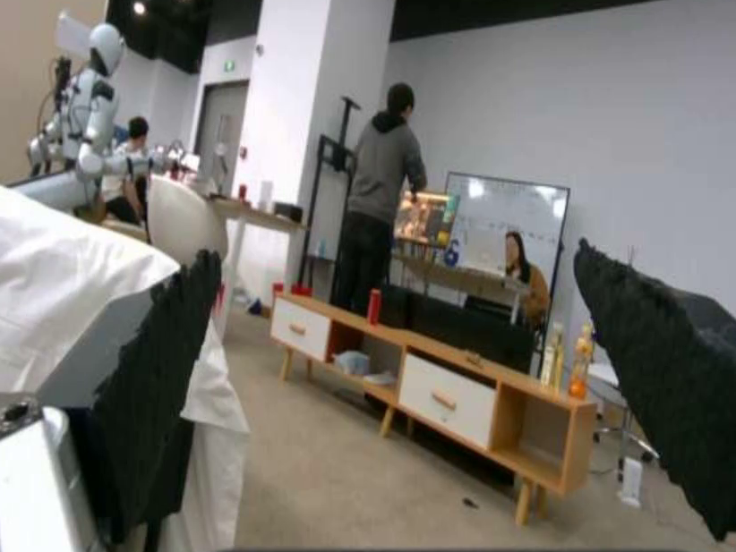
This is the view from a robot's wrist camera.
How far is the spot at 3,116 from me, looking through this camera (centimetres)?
299.8 cm
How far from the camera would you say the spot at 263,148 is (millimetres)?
4769 mm
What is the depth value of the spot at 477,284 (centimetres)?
325.2 cm
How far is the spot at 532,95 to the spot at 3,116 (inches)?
186.3 in
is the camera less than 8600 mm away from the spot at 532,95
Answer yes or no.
yes
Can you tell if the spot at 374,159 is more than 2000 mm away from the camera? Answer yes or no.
yes
